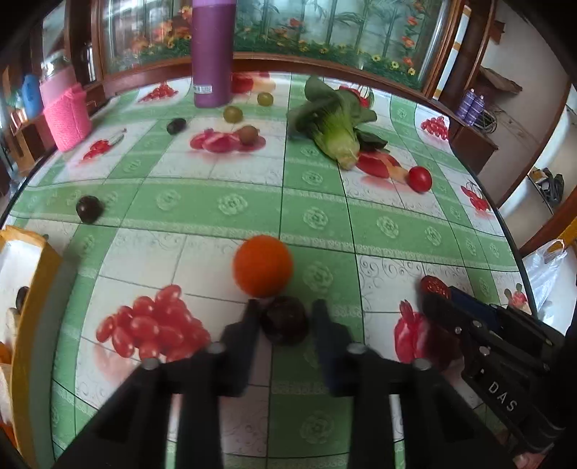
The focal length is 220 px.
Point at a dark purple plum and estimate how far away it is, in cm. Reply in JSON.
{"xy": [285, 321], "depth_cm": 10.8}
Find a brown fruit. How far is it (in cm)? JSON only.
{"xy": [249, 134], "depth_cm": 21.0}
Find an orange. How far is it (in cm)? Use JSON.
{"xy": [262, 264], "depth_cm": 11.0}
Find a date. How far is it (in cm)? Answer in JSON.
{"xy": [435, 285], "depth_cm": 13.7}
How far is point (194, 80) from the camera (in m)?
0.242
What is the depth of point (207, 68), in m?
0.223
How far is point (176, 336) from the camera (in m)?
0.112
